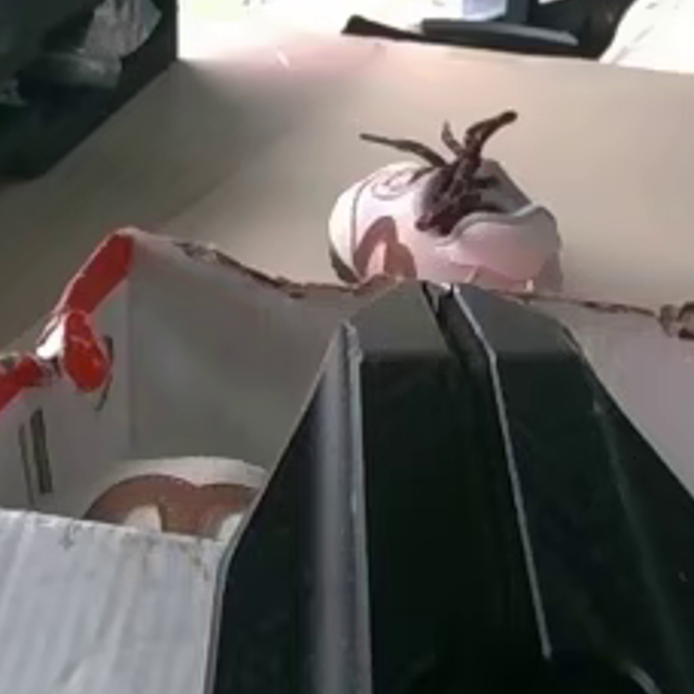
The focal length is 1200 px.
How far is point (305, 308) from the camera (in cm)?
30.8
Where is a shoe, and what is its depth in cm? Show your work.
Location: (448, 220)
Opposite edges: (336, 202), (531, 202)
Span in pixels = 531 − 336 = 195 px
Physical span ≈ 7.2 cm
Depth = focal length × physical span / span in pixels = 1200 × 7.2 / 195 = 44.3 cm
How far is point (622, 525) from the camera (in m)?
0.063
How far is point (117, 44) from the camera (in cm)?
68.9
